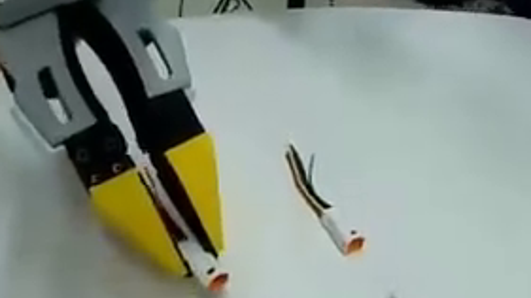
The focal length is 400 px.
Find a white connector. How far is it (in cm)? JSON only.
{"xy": [208, 276], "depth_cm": 15.1}
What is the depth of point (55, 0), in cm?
14.8
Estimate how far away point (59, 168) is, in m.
0.26
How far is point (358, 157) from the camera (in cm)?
26.0
